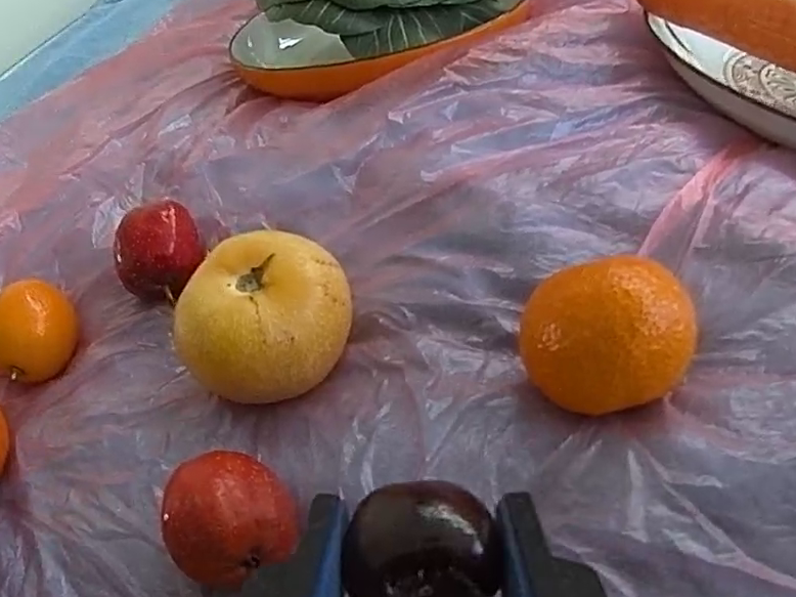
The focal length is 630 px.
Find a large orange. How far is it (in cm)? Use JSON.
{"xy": [611, 329], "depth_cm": 14.2}
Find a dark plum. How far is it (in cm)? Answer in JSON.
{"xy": [417, 550], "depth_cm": 10.5}
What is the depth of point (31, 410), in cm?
19.6
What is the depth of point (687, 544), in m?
0.13
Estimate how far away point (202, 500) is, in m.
0.14
